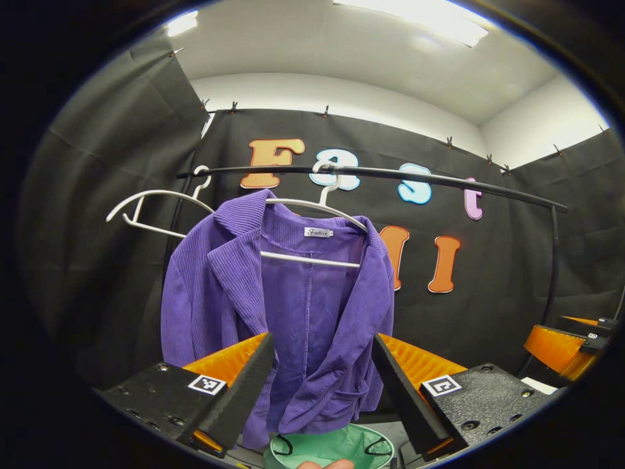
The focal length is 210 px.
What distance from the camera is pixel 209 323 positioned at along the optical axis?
0.784 ft

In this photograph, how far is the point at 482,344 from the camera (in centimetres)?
60.4

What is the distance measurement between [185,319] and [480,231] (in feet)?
4.026

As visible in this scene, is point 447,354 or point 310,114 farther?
point 310,114

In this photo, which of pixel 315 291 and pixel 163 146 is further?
pixel 163 146

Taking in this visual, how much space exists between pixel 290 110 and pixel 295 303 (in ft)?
4.029

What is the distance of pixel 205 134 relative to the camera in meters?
1.086

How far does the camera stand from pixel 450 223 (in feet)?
2.857

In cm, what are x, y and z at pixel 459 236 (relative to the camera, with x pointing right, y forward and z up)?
(73.4, 85.2, -0.6)

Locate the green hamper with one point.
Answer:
(331, 448)

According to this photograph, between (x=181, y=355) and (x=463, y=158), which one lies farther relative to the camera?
(x=463, y=158)

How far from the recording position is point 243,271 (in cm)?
25.2

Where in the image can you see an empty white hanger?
(153, 208)

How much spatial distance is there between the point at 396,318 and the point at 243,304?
2.864ft

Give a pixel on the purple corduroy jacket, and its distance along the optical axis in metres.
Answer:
[290,306], 0.344 metres

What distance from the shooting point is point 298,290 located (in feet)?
1.154

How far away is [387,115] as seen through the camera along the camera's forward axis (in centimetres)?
161.8

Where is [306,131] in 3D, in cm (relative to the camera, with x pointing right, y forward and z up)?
(-4.0, 102.8, 64.5)

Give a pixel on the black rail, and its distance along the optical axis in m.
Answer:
(381, 174), 0.334 m

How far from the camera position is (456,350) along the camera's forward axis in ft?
2.196

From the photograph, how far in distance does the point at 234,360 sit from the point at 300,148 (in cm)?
108.3
